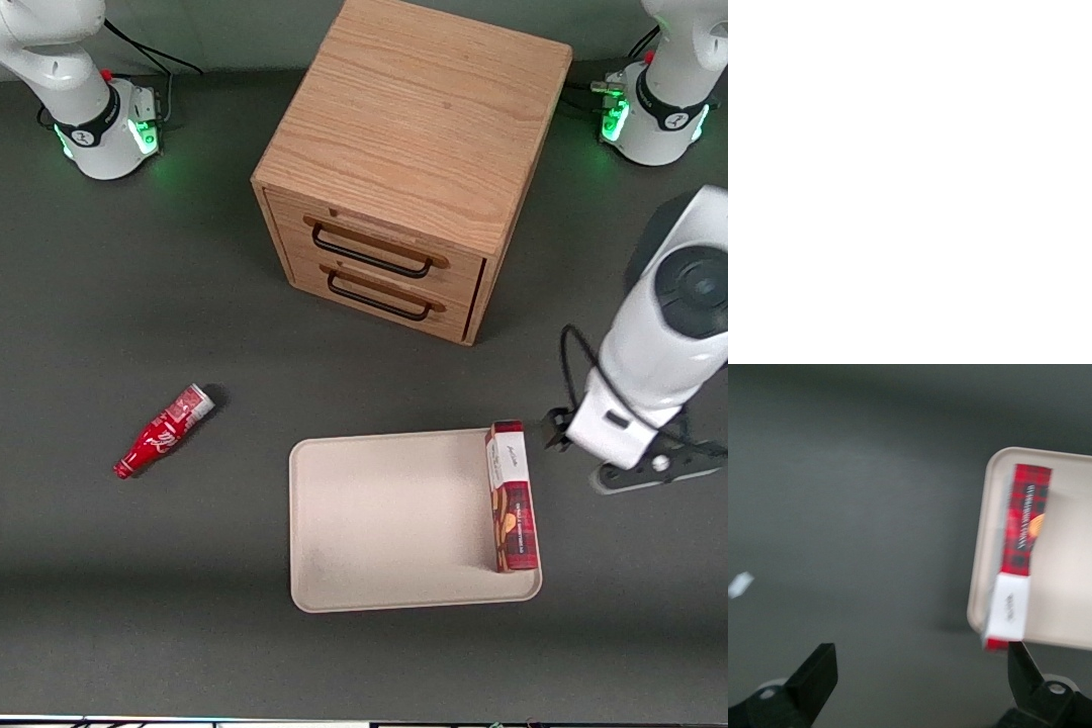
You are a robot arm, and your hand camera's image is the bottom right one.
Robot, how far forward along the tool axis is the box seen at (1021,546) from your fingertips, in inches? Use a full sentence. The gripper's remaining advance to be level with the box seen at (1021,546) is 5.8 in.
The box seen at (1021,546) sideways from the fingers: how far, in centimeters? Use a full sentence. The left/right displacement of the box seen at (1021,546) relative to the tool tip is 9.5 cm to the right.
